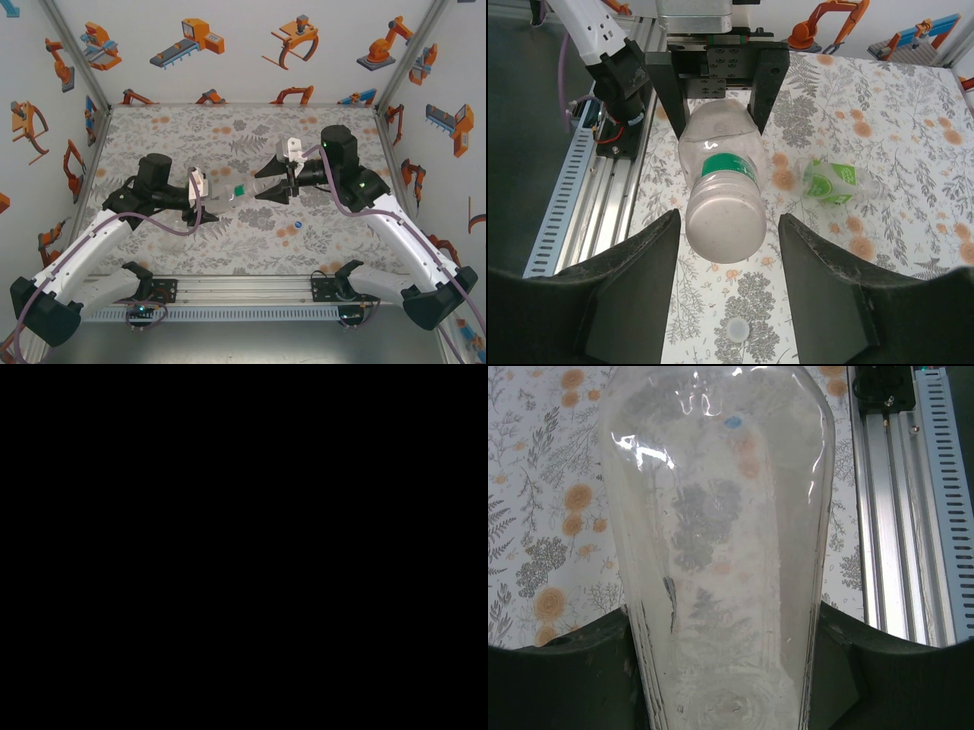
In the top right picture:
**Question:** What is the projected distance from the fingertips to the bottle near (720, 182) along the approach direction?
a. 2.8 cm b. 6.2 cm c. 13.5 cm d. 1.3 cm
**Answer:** d. 1.3 cm

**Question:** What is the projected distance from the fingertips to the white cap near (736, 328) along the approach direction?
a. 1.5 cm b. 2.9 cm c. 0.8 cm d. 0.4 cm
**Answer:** b. 2.9 cm

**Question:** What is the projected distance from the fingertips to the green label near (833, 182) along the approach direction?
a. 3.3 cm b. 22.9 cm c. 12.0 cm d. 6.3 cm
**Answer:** b. 22.9 cm

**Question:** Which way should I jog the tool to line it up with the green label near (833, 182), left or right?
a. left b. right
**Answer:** b. right

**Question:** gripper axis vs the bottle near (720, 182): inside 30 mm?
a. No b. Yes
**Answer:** b. Yes

